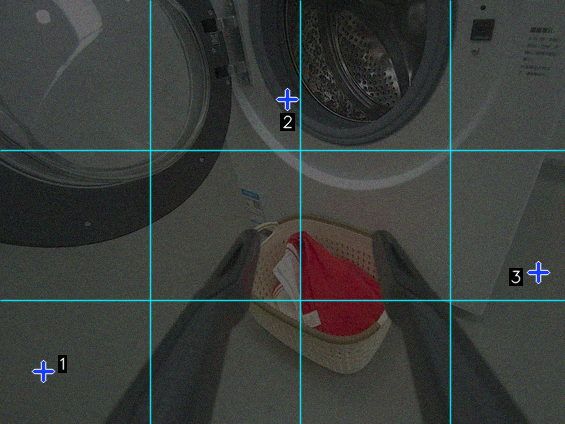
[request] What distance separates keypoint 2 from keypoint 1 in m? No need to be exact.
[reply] 0.69 m
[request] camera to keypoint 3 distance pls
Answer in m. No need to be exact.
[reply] 0.55 m
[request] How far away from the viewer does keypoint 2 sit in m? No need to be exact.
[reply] 0.52 m
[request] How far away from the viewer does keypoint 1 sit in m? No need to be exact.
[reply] 0.55 m
